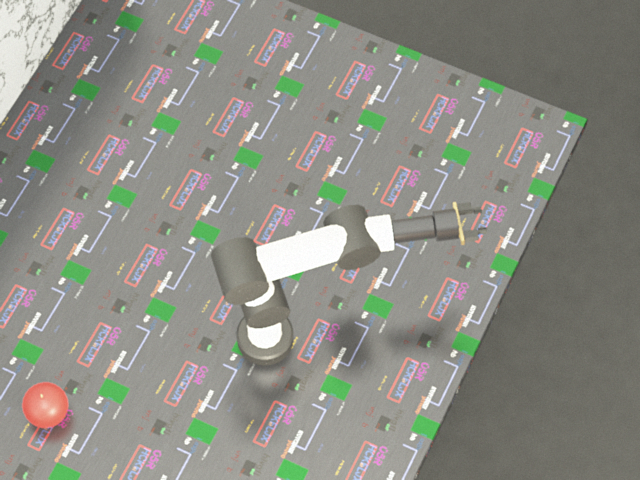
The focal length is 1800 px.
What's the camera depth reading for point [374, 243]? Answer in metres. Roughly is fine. 3.1
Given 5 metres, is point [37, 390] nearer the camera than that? yes
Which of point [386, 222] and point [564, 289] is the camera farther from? point [564, 289]
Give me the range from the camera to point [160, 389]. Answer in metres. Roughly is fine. 3.3
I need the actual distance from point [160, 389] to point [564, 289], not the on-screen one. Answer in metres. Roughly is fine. 1.1
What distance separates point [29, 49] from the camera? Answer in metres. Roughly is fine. 3.6
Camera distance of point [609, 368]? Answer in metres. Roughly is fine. 4.0
